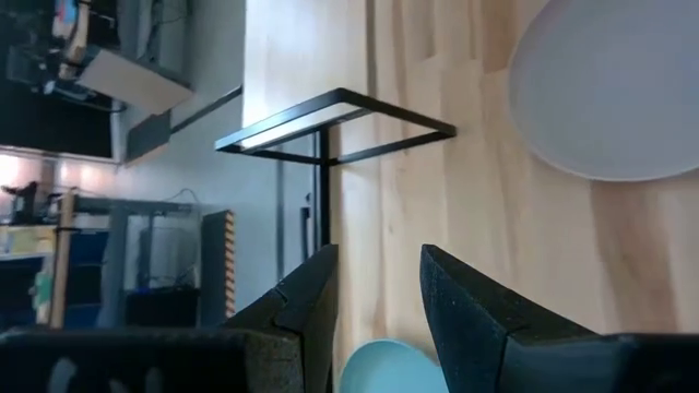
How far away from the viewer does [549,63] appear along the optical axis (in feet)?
1.068

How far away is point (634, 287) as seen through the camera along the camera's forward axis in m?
0.272

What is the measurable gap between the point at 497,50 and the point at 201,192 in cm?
289.2

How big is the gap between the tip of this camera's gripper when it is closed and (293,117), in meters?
0.209

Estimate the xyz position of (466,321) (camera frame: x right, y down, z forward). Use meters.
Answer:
(0.024, 0.025, 0.073)

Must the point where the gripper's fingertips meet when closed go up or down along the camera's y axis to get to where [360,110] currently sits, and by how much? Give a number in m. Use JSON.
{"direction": "up", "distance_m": 0.092}

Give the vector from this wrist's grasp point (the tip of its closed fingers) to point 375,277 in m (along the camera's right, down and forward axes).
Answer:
(0.020, 0.081, 0.340)

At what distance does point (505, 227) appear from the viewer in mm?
343

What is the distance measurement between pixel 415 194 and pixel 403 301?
0.127m

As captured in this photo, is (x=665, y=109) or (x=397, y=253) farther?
(x=397, y=253)

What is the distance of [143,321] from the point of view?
2.462 m

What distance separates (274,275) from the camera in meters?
2.091

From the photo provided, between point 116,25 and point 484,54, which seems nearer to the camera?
point 484,54

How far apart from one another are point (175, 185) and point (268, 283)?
1758 mm

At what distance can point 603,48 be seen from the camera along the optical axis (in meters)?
0.297

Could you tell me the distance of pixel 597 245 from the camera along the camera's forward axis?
0.951 feet

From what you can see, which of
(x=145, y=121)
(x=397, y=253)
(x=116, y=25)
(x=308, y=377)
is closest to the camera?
(x=308, y=377)

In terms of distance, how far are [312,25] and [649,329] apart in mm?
381

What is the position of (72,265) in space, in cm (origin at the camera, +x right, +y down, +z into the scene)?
(-196.0, 46.7, 245.7)

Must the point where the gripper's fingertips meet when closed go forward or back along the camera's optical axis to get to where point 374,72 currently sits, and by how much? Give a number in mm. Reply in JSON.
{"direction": "forward", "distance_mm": 181}

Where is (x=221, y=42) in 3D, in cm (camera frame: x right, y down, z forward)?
(-107.5, -129.8, 289.6)

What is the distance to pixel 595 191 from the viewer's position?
0.294 metres

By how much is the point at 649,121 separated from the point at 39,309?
3.012 metres

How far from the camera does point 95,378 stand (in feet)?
0.117

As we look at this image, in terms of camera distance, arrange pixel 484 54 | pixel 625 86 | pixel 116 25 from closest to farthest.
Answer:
pixel 625 86 < pixel 484 54 < pixel 116 25

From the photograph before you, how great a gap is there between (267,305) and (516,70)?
349 mm

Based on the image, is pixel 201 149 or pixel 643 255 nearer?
pixel 643 255
